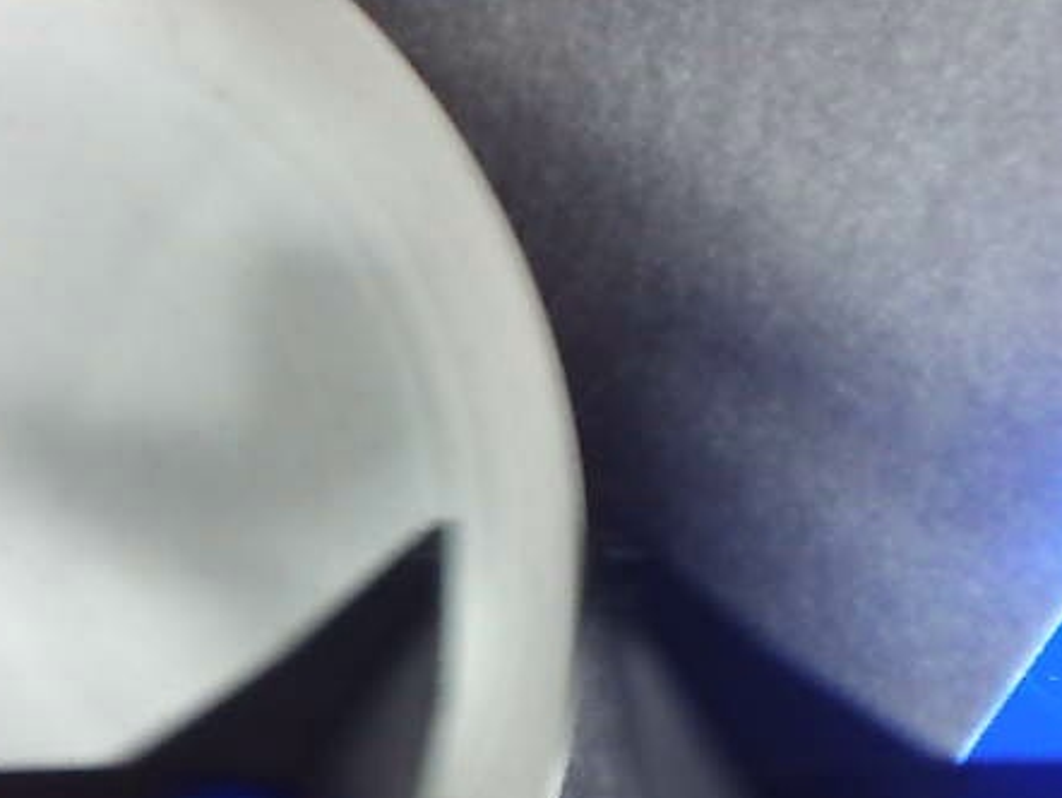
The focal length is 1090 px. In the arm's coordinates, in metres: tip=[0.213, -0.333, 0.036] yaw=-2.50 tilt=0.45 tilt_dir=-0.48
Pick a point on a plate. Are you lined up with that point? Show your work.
Plate: at (51, 239)
Where the gripper would land: (537, 547)
Error right in the picture ≈ -0.067 m
Error up in the picture ≈ 0.042 m
Picture right, in the arm's axes = (cos(yaw), sin(yaw)) = (cos(-2.50), sin(-2.50)) = (-0.801, -0.598)
Picture up, in the arm's axes = (-sin(yaw), cos(yaw)) = (0.598, -0.801)
Move = error right · picture right + error up · picture up = -0.067 · (-0.801, -0.598) + 0.042 · (0.598, -0.801) = (0.079, 0.006) m
Goal = tip + move = (0.213, -0.333) + (0.079, 0.006) = (0.292, -0.327) m
Distance to move = √(0.079² + 0.006²) = 0.079 m
Lined up (within 0.02 m)? 0.079 ≥ 0.02, so no
